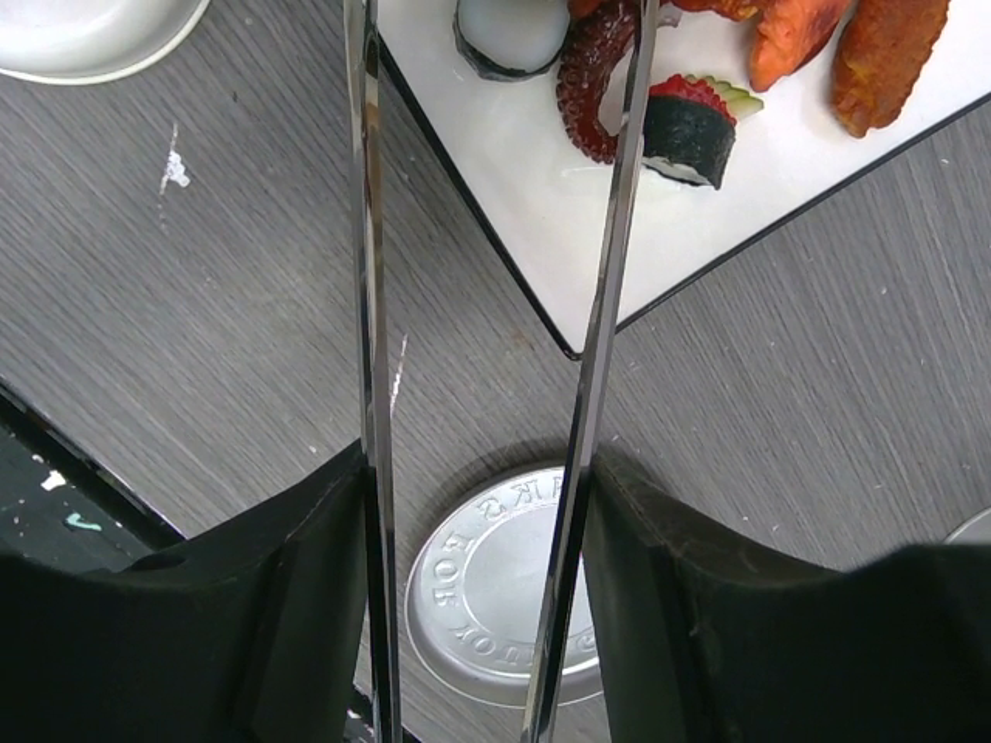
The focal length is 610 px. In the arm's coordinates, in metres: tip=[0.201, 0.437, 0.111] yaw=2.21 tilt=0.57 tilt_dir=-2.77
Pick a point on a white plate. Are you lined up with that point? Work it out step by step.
White plate: at (538, 192)
Spot straight below the gripper: (441, 346)
Offset right in the image ~ 0.033 m
Offset up in the image ~ 0.058 m
Image right, in the arm's axes = (cos(yaw), sin(yaw)) = (cos(2.21), sin(2.21)) = (-0.597, 0.803)
Image up, in the arm's axes = (-sin(yaw), cos(yaw)) = (-0.803, -0.597)
Move = offset right * image right + offset up * image up = 0.033 * (-0.597, 0.803) + 0.058 * (-0.803, -0.597) = (-0.066, -0.008) m
Goal = tip + move = (0.201, 0.437) + (-0.066, -0.008) = (0.135, 0.429) m
Length of the move = sqrt((-0.066)**2 + (-0.008)**2) = 0.066 m
Lined up (within 0.02 m)? 0.066 >= 0.02, so no
